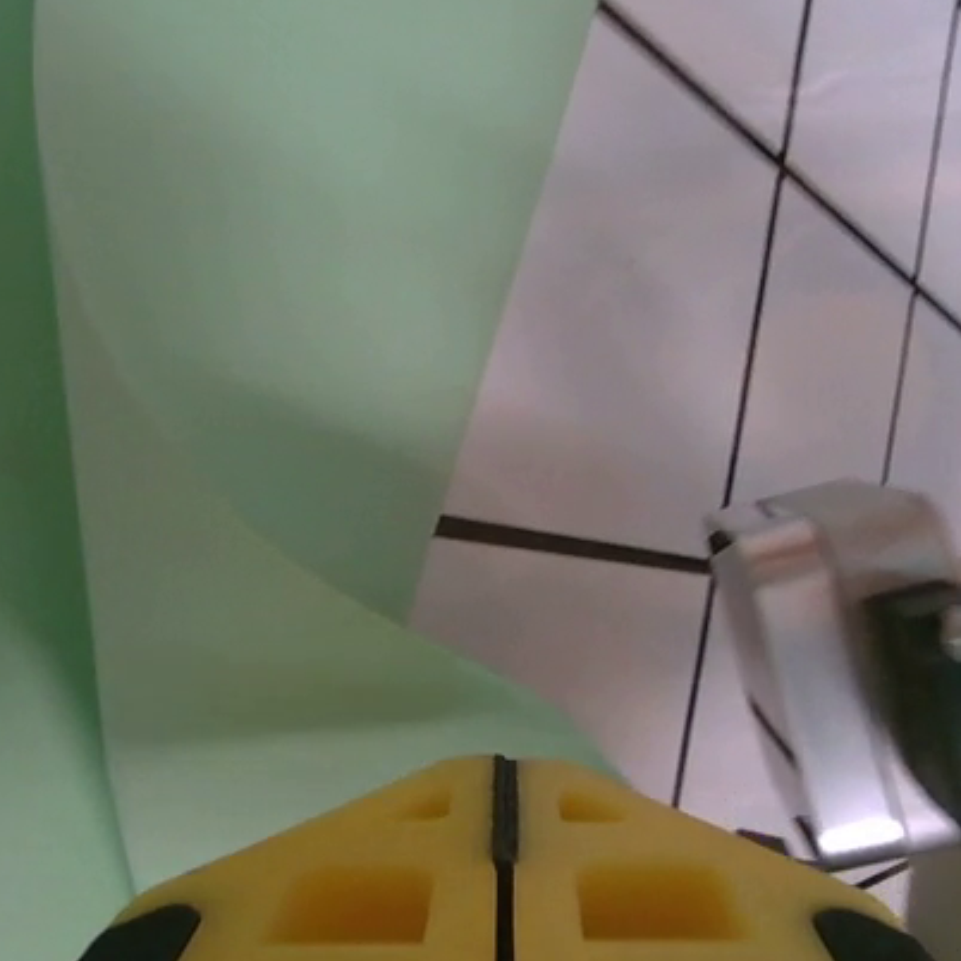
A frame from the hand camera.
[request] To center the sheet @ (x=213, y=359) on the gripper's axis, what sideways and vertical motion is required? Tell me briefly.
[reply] Jog 3.8cm to the left and 2.9cm up.
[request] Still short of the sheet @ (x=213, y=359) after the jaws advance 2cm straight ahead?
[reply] Yep.
